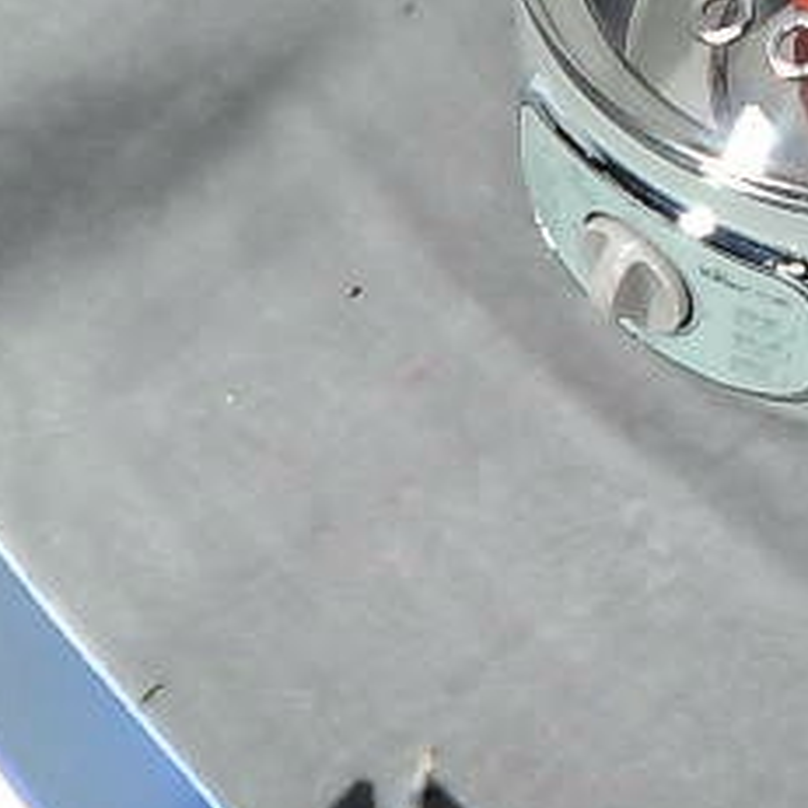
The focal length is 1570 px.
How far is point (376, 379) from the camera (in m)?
0.54
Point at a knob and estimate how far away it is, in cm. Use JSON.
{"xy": [634, 285], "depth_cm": 43.6}
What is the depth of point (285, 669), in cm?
50.9
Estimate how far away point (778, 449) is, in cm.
50.1
